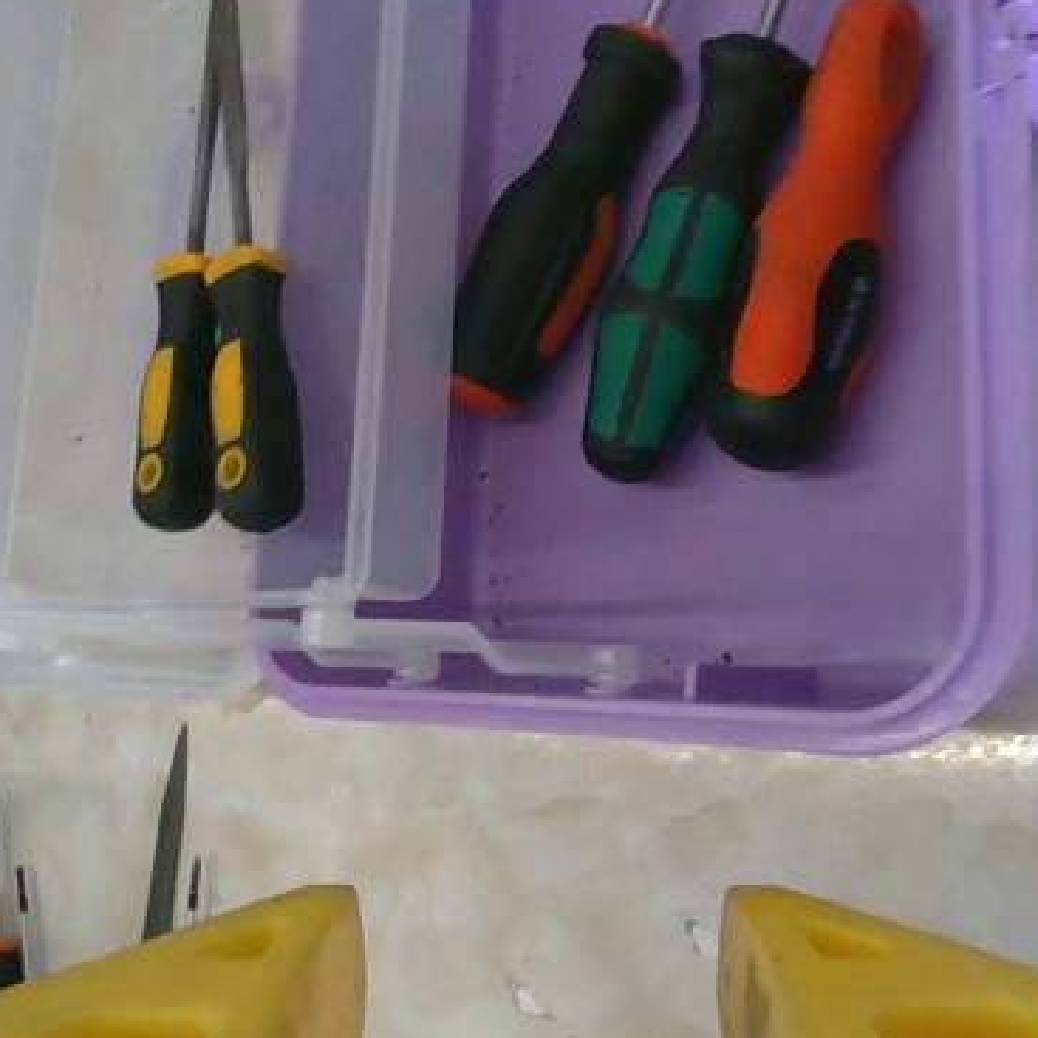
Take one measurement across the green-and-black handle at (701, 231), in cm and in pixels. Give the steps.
Actual size ≈ 10.1 cm
Edges: (609, 476), (774, 40)
Size in the image = sqrt((774 - 609)^2 + (476 - 40)^2) = 466 px
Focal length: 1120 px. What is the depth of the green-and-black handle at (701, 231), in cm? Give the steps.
Depth = focal length * actual size / size in the image = 1120 * 10.1 / 466 = 24.3 cm
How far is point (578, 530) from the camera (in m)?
0.27
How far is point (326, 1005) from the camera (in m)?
0.08
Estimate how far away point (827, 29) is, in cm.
25.2
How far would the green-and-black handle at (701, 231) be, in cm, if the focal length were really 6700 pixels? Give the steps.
Depth = focal length * actual size / size in the image = 6700 * 10.1 / 466 = 145.2 cm
